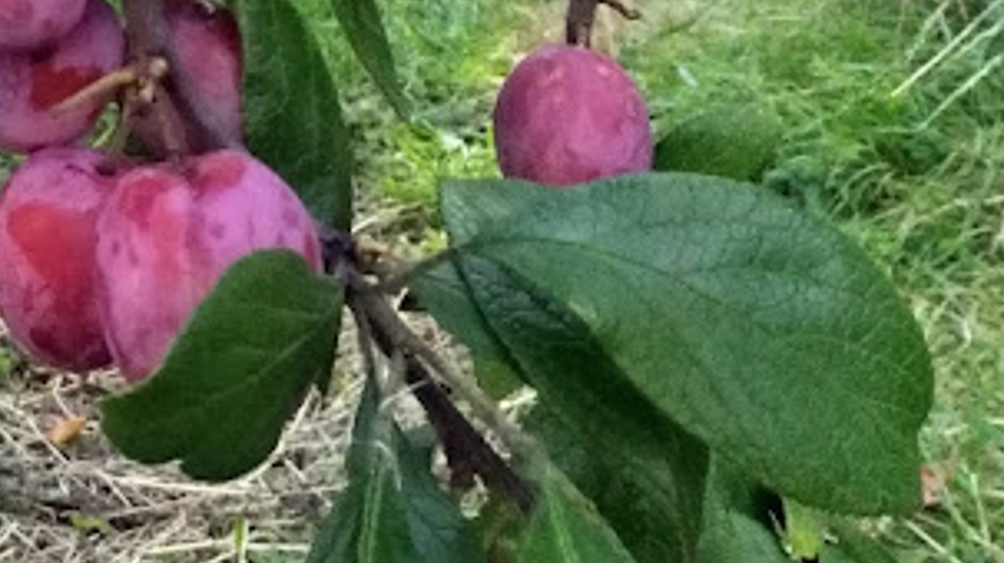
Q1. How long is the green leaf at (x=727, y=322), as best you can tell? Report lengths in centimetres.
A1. Best guess, 9.8cm.

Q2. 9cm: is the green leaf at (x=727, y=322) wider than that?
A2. nope

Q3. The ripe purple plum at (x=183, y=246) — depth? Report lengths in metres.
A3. Close to 0.505m.

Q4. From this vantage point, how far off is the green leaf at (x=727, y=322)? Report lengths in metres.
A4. Estimated at 0.512m.

